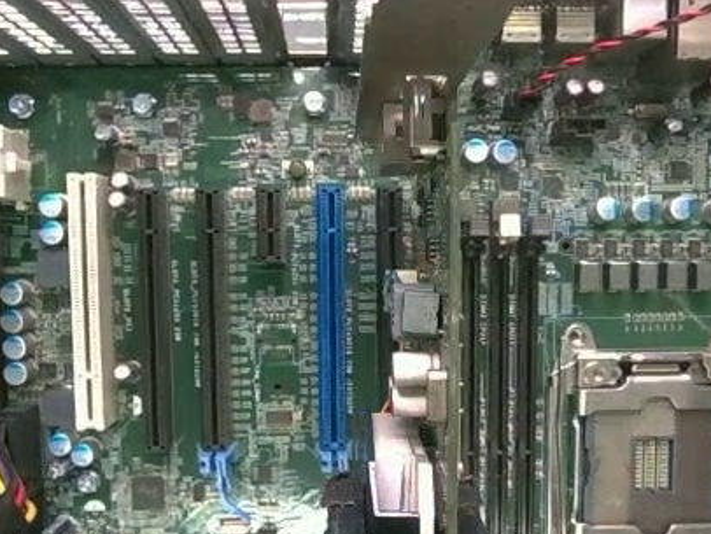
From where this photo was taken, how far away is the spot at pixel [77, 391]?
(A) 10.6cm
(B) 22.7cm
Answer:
(B)
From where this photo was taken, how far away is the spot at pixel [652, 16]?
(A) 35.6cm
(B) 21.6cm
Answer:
(B)
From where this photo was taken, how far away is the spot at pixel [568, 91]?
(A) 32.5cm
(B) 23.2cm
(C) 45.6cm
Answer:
(B)
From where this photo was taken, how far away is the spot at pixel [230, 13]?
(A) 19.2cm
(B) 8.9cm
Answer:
(A)
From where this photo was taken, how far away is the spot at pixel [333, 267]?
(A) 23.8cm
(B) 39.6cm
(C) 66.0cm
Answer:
(A)
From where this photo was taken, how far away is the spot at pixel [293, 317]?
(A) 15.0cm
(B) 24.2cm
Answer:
(B)
